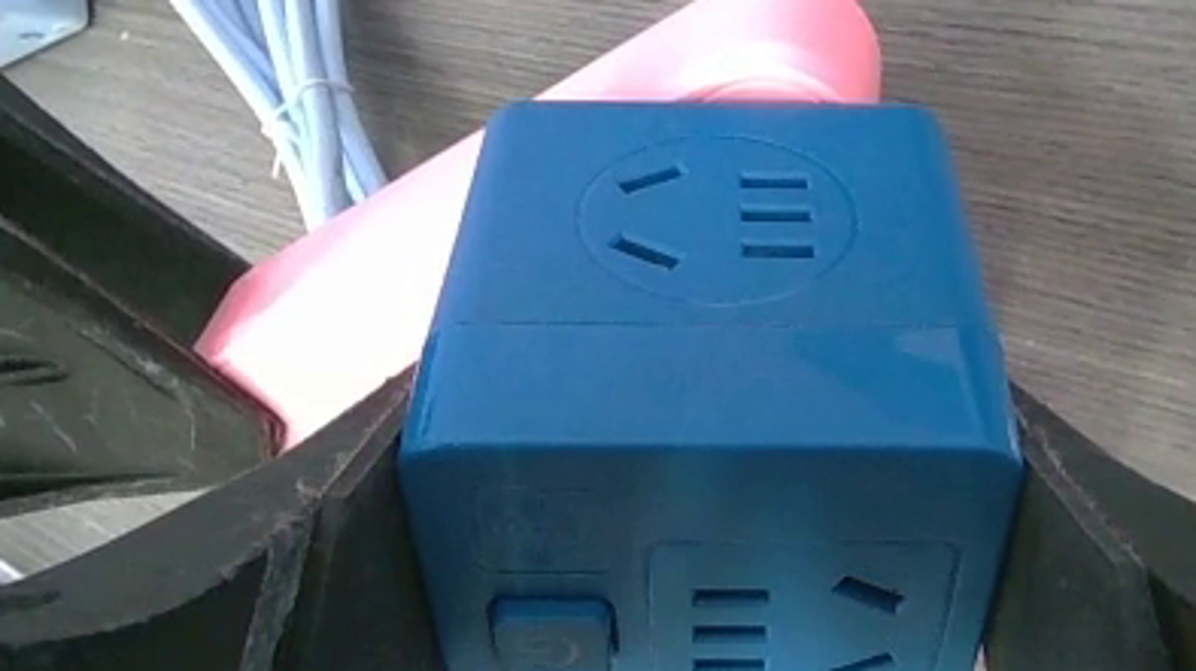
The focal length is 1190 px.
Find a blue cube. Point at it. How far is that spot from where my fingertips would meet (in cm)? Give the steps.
Where the fingertips would meet: pixel (723, 397), depth: about 14.9 cm
Blue cube: pixel (711, 444), depth: about 10.7 cm
Forward = object depth - fingertip depth = 10.7 - 14.9 = -4.2 cm
Right of the fingertips: about 0.0 cm
Down from the fingertips: about -0.1 cm
Distance = sqrt(forward^2 + right^2 + down^2) = sqrt((-4.2)^2 + 0.0^2 + (-0.1)^2) = 4.2 cm
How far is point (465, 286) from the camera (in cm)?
12.2
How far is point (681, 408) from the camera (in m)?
0.11
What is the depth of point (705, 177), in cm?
13.6
